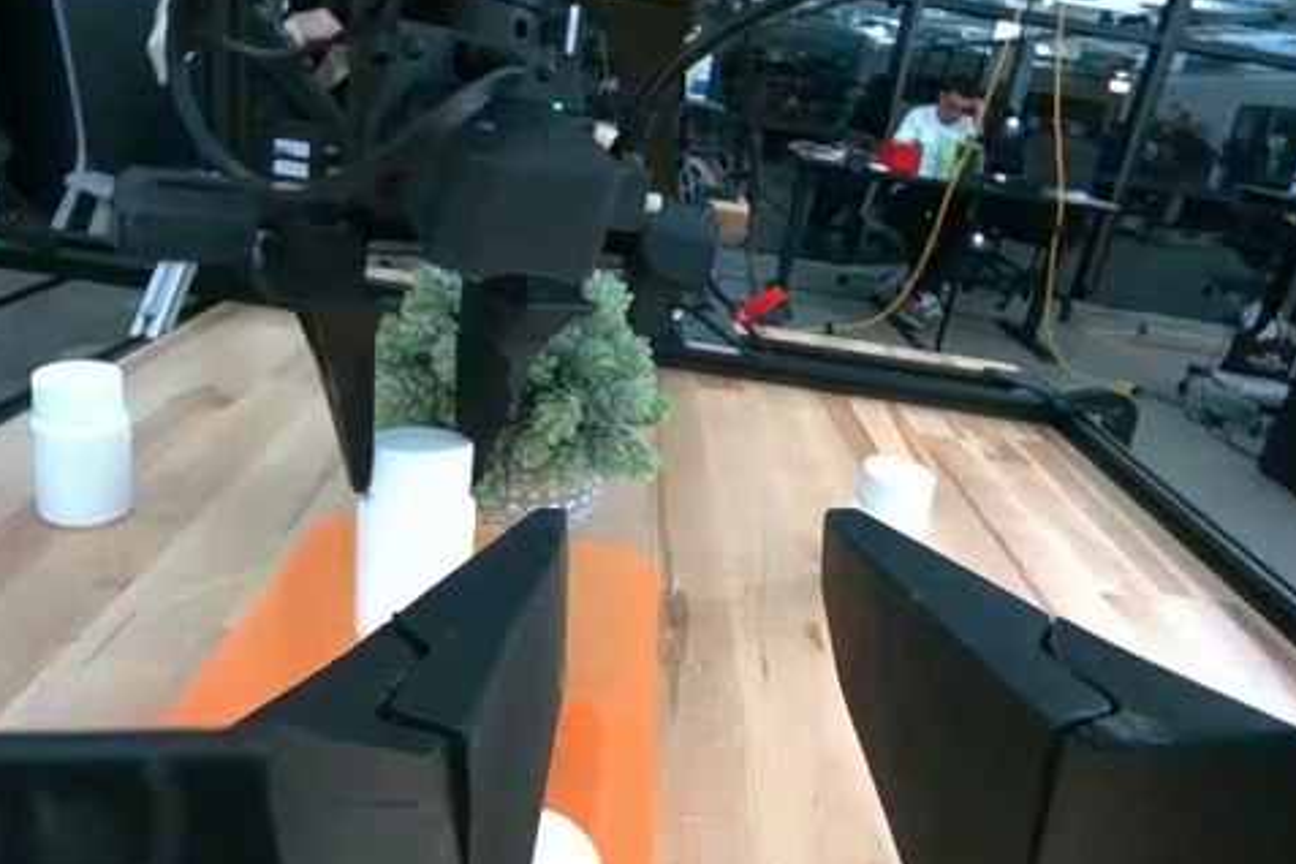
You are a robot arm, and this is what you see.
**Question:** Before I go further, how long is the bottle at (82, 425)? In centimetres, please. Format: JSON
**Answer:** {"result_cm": 7.6}

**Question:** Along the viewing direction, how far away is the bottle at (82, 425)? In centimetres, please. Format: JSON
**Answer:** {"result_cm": 39.4}

